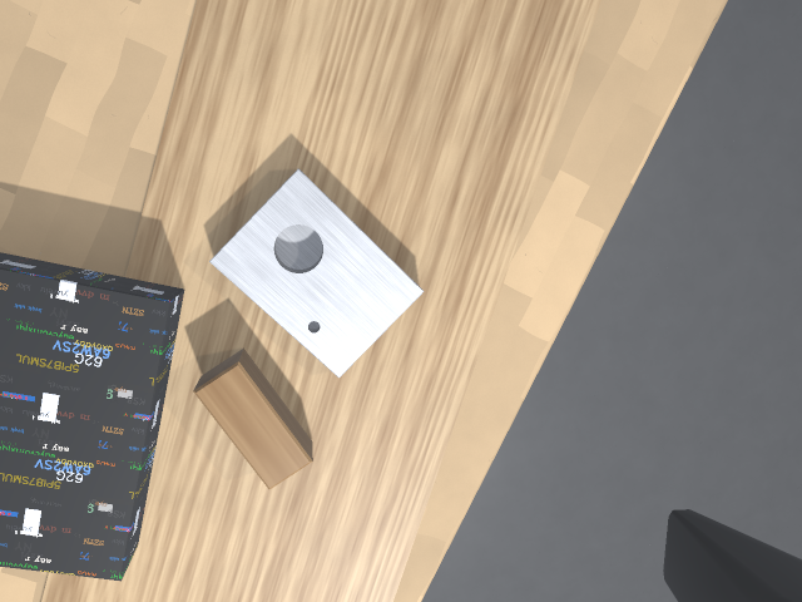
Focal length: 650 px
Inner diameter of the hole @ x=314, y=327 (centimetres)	0.7cm
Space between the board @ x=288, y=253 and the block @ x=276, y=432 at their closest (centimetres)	2.9cm
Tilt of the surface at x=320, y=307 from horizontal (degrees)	0 degrees
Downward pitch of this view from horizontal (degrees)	77 degrees
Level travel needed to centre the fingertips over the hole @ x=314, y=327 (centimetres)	3.8cm
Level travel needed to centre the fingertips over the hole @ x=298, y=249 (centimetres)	1.1cm
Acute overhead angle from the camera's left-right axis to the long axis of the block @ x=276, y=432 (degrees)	58 degrees
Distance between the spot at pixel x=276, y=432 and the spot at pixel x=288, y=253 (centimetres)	10.7cm
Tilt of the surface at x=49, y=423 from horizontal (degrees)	0 degrees
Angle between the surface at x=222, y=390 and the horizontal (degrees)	0 degrees
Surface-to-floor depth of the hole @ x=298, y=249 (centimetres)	1.6cm
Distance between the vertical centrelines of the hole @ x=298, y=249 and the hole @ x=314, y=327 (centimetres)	4.8cm
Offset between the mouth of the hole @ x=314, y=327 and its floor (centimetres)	0.9cm
